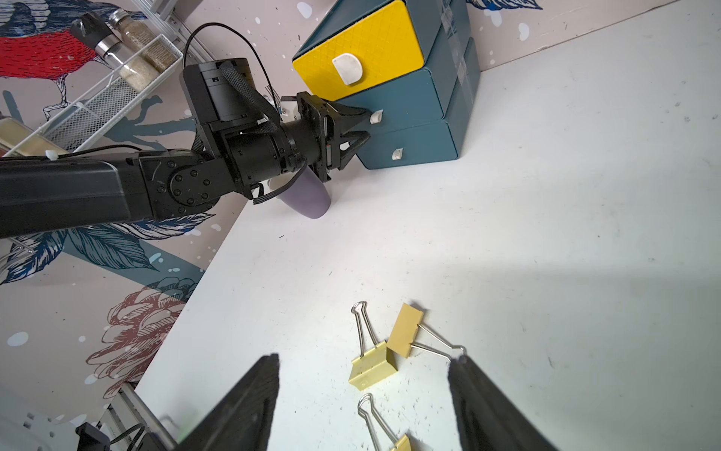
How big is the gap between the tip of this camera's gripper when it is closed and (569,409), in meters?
0.22

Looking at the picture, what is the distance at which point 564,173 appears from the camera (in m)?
0.31

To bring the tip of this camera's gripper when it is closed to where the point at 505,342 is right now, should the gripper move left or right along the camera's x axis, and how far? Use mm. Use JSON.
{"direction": "right", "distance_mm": 140}

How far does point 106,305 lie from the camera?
0.56 metres

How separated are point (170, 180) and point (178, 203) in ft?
0.07

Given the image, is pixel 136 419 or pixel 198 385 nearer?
pixel 198 385

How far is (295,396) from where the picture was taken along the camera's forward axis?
1.088 ft

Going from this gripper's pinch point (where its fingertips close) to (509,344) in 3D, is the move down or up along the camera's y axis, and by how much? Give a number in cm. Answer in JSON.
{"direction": "down", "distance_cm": 5.9}

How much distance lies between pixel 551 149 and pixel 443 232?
0.17m

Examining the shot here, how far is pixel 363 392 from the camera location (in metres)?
0.29

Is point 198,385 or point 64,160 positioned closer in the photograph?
point 64,160

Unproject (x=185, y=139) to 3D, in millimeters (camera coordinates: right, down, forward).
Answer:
(-482, -214, 693)

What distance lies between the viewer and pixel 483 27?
19.21 inches

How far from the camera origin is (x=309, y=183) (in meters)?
0.46

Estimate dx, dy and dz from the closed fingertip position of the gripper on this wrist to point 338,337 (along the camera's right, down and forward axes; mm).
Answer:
(-32, 95, 250)

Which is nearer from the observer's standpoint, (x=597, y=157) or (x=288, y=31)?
(x=597, y=157)

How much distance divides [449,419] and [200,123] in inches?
14.18

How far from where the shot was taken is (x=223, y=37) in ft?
2.19

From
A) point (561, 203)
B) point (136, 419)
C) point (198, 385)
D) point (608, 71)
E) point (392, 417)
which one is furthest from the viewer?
point (136, 419)

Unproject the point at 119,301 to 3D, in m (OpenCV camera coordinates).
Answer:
(-0.549, 0.165, 0.573)

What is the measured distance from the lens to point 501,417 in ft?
0.21

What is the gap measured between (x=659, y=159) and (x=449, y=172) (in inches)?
8.66

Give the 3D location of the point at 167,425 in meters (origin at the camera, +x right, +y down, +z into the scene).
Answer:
(-0.327, 0.318, 0.427)

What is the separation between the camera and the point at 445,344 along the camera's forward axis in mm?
271

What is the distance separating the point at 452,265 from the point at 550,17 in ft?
1.52

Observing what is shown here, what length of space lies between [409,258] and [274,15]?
2.026 ft

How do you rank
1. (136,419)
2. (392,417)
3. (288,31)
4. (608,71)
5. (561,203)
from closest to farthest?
(392,417), (561,203), (608,71), (136,419), (288,31)
